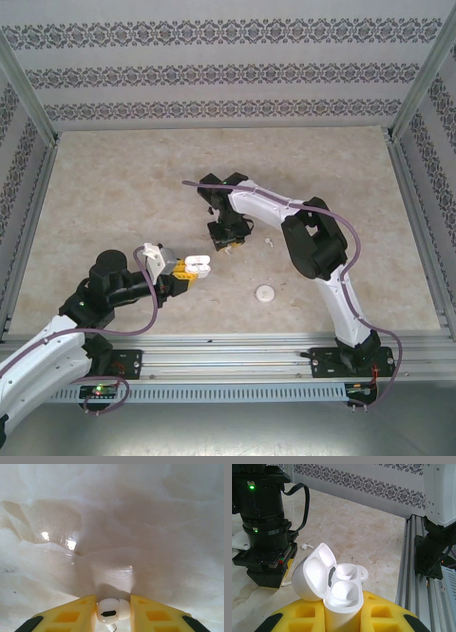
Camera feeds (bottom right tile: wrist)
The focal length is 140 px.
**Quick one: the spot at pixel <267, 519> or the lid located at <313, 578>, which is farther out from the camera?**
spot at pixel <267, 519>

**depth from camera for the spot at pixel <419, 513>
Give it in inches. Digits only.**
26.3

**Is the spot at pixel <328, 470> in excess of 17 inches from the lens? Yes or no?**
yes

**At what distance from the camera does the charging case located at <343, 595> appear? Give it in inches. Digits only.**
3.1

**Between the spot at pixel <305, 565> and the spot at pixel <304, 538>, which is nearer the lens?**
spot at pixel <305, 565>

**How much is the distance from the charging case located at <343, 595> to the lid located at <313, 578>? Give it in inches. Digits only.**
0.8

**how far apart the spot at pixel <305, 565> and the spot at pixel <267, 519>
Give it in inches. Digits only.**
5.9

**Depth to the spot at pixel <277, 572>, please. Give it in inches. Digits only.**
8.8

